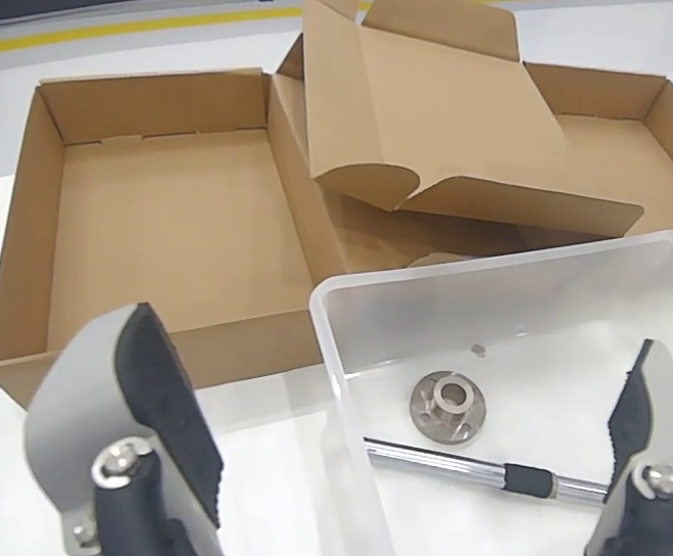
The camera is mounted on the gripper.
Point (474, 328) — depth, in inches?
Somewhere near 14.9 inches.

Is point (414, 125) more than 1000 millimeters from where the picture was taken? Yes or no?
no

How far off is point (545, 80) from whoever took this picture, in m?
Looks like 0.619 meters.

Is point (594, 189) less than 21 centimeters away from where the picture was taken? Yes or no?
no

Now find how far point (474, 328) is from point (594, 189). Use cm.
Roughly 18.1 centimeters in a straight line.

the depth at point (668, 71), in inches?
I'd say 84.8 inches.

